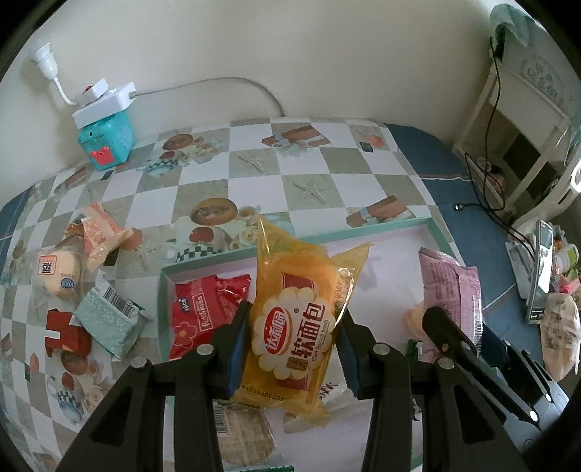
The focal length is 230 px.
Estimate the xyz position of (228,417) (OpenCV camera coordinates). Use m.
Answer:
(-0.044, 0.127, 0.116)

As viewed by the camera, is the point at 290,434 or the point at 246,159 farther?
the point at 246,159

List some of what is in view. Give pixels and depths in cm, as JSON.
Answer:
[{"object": "pink packet", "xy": [449, 287], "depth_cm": 12.1}, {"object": "checked tablecloth", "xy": [255, 163], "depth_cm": 29.1}, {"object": "shallow teal-rimmed tray", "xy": [164, 309], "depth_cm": 15.5}, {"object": "red snack packet", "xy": [203, 313], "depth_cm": 13.7}, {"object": "yellow bread packet", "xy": [295, 320], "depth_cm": 8.9}]

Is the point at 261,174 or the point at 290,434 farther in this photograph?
the point at 261,174

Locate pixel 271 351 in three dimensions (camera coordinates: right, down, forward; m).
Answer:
(-0.008, 0.048, 0.086)

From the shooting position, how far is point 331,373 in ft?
0.47

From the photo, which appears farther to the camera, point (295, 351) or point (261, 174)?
point (261, 174)

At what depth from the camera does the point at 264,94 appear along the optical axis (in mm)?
327

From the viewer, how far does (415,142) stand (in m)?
0.38

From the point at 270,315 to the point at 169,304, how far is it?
4.80 inches

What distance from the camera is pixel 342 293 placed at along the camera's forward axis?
0.10m

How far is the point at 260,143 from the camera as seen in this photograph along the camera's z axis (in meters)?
0.32

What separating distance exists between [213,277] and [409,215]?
24.2 centimetres

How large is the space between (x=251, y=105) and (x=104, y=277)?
1.116 ft

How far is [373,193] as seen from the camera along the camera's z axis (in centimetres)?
27.6

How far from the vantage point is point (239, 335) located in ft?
0.27

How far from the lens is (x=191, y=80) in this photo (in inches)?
10.56

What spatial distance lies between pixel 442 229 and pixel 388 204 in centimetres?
8.8
